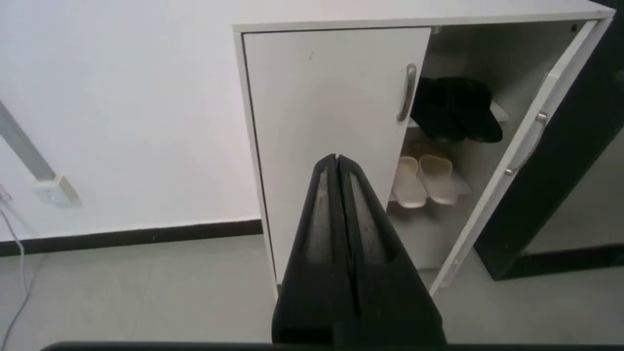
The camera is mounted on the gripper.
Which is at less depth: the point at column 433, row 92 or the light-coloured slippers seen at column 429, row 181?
point at column 433, row 92
